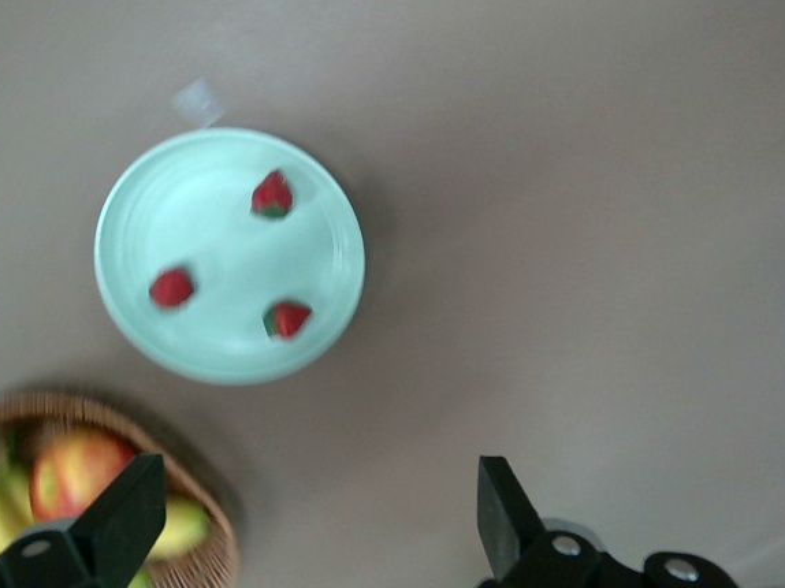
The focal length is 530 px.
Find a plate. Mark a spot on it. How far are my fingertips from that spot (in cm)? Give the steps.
Where the fingertips would meet: at (323, 466), depth ≈ 16.4 cm
Plate: at (175, 211), depth ≈ 39.9 cm
Ahead = object depth - fingertip depth = 39.9 - 16.4 = 23.5 cm
Right of the fingertips ≈ -12.6 cm
Down from the fingertips ≈ -10.3 cm
Total distance = √(ahead² + right² + down²) = √(23.5² + (-12.6)² + (-10.3)²) = 28.6 cm
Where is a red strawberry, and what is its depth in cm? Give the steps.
Location: (272, 197)
Edges: (272, 172), (272, 216)
Size in the image = 216 - 172 = 44 px
True size ≈ 3.2 cm
Distance = focal length × true size / size in the image = 530 × 3.2 / 44 = 38.5 cm
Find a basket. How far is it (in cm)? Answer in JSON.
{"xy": [38, 413], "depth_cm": 41.0}
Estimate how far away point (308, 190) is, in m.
0.401
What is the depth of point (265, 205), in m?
0.388
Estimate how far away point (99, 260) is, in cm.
37.9
